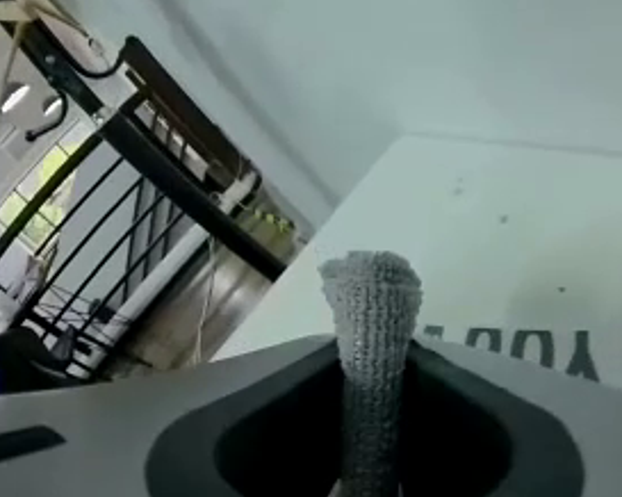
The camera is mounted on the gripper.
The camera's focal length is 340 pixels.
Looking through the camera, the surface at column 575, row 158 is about 190 millimetres away.
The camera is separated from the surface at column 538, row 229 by 187 millimetres.
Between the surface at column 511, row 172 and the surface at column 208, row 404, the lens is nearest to the surface at column 208, row 404.
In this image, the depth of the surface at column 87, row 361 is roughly 2197 millimetres.
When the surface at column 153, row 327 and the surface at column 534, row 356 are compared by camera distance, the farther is the surface at column 153, row 327.
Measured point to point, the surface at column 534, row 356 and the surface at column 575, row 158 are 155 millimetres apart.
